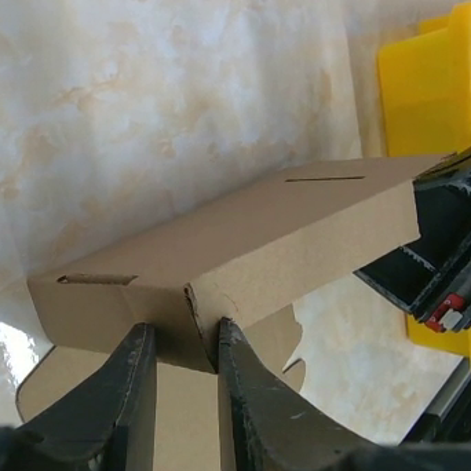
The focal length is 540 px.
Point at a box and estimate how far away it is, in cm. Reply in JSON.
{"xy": [241, 256], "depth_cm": 14.8}
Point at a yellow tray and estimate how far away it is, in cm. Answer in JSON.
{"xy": [428, 68], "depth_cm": 32.6}
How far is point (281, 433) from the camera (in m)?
0.076
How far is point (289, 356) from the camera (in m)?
0.301
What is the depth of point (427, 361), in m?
0.449
